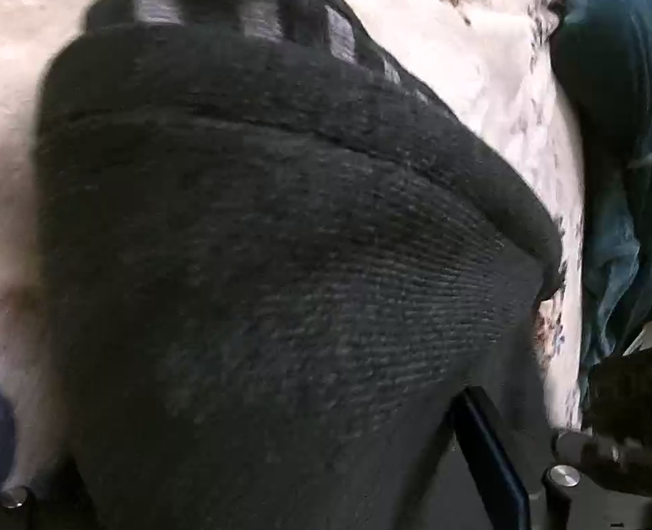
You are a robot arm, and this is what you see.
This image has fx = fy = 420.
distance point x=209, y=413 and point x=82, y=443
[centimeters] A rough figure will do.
3
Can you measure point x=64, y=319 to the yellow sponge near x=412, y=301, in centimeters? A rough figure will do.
Not found
